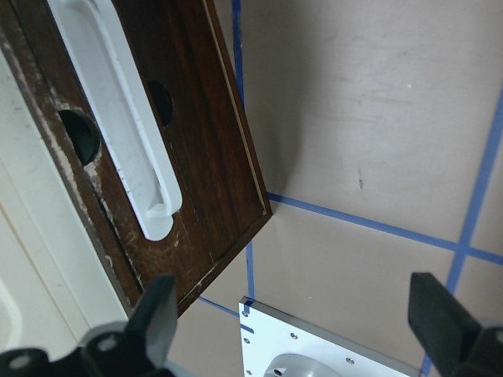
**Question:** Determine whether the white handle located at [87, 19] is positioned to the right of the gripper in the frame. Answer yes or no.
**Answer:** No

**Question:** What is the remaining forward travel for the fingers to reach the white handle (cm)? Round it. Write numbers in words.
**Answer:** Eleven centimetres

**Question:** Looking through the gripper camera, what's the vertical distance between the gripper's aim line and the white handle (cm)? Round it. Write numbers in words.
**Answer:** Up by twelve centimetres

